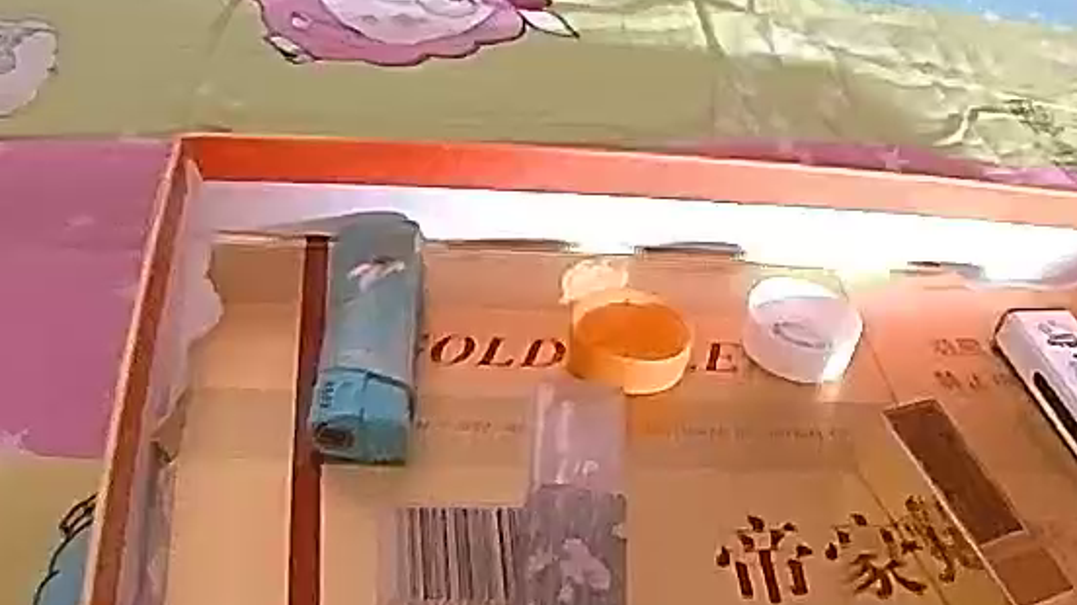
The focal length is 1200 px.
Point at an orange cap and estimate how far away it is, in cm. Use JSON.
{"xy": [633, 340], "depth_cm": 29.1}
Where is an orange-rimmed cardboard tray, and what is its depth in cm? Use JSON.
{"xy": [678, 164], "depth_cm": 32.1}
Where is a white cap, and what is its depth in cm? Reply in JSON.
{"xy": [804, 326], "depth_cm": 30.7}
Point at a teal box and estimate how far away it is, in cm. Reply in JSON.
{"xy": [365, 340], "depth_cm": 26.8}
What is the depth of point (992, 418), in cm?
31.0
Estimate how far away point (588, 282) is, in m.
0.320
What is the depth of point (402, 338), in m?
0.270
